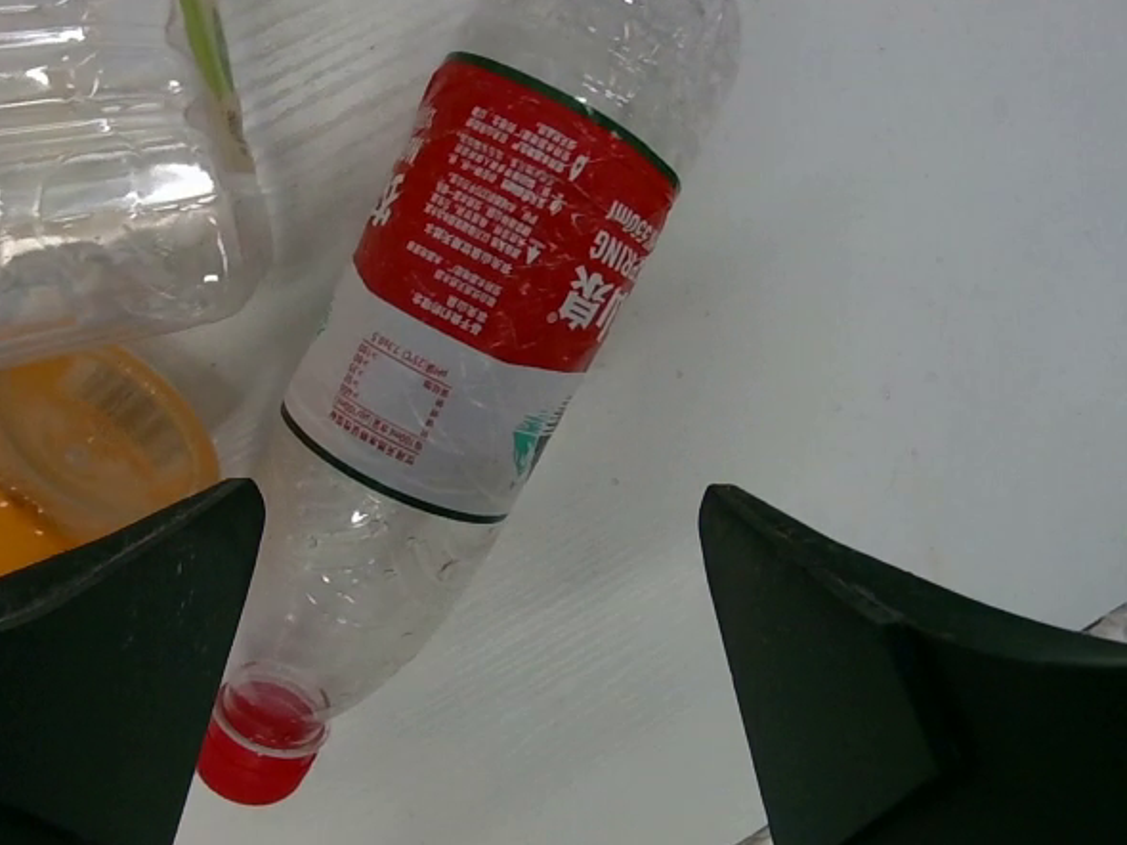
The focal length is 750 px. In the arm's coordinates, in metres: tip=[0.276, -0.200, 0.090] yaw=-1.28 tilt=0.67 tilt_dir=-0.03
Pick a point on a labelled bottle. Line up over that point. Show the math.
Labelled bottle: at (478, 345)
Going straight down, the gripper lands at: (469, 479)
Gap right in the picture: about 0.001 m
Gap up in the picture: about 0.029 m
Picture right, in the arm's axes = (cos(yaw), sin(yaw)) = (cos(-1.28), sin(-1.28)) = (0.287, -0.958)
Picture up, in the arm's axes = (-sin(yaw), cos(yaw)) = (0.958, 0.287)
Move = gap right * picture right + gap up * picture up = 0.001 * (0.287, -0.958) + 0.029 * (0.958, 0.287) = (0.028, 0.007) m
Target = tip + move = (0.276, -0.200) + (0.028, 0.007) = (0.304, -0.193) m
Distance to move = sqrt(0.028^2 + 0.007^2) = 0.029 m
Lined up before the move (within 0.02 m)? 0.029 >= 0.02, so no
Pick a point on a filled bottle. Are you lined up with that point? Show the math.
Filled bottle: at (39, 450)
Going straight down, the gripper lands at: (469, 479)
Gap right in the picture: about -0.082 m
Gap up in the picture: about 0.012 m
Picture right, in the arm's axes = (cos(yaw), sin(yaw)) = (cos(-1.28), sin(-1.28)) = (0.287, -0.958)
Picture up, in the arm's axes = (-sin(yaw), cos(yaw)) = (0.958, 0.287)
Move = gap right * picture right + gap up * picture up = -0.082 * (0.287, -0.958) + 0.012 * (0.958, 0.287) = (-0.012, 0.082) m
Target = tip + move = (0.276, -0.200) + (-0.012, 0.082) = (0.264, -0.118) m
Distance to move = sqrt((-0.012)^2 + 0.082^2) = 0.083 m
Lined up (within 0.02 m)? 0.083 >= 0.02, so no
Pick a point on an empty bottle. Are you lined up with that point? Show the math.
Empty bottle: at (77, 153)
Going straight down, the gripper lands at: (469, 479)
Gap right in the picture: about -0.067 m
Gap up in the picture: about 0.064 m
Picture right, in the arm's axes = (cos(yaw), sin(yaw)) = (cos(-1.28), sin(-1.28)) = (0.287, -0.958)
Picture up, in the arm's axes = (-sin(yaw), cos(yaw)) = (0.958, 0.287)
Move = gap right * picture right + gap up * picture up = -0.067 * (0.287, -0.958) + 0.064 * (0.958, 0.287) = (0.042, 0.083) m
Target = tip + move = (0.276, -0.200) + (0.042, 0.083) = (0.318, -0.117) m
Distance to move = sqrt(0.042^2 + 0.083^2) = 0.093 m
Lined up (within 0.02 m)? 0.093 >= 0.02, so no
